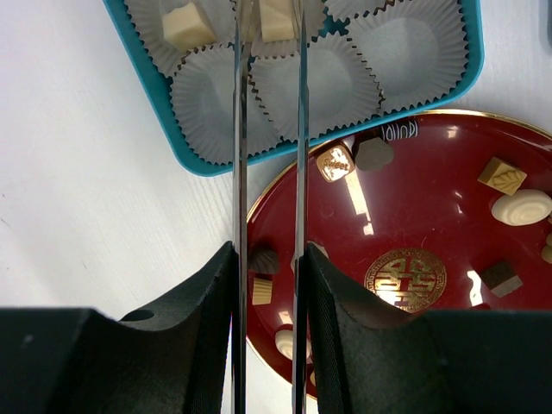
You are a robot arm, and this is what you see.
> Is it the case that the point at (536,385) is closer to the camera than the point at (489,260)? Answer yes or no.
yes
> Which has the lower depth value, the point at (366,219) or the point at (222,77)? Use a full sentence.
When the point at (366,219) and the point at (222,77) are compared by distance to the camera, the closer is the point at (222,77).
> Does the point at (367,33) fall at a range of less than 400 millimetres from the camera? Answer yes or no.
yes
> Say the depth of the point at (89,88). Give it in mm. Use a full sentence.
The camera sees the point at (89,88) at a depth of 258 millimetres.
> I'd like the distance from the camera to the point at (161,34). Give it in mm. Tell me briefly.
The depth of the point at (161,34) is 216 millimetres.
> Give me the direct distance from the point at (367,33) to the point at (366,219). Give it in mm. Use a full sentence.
The distance from the point at (367,33) to the point at (366,219) is 137 millimetres.
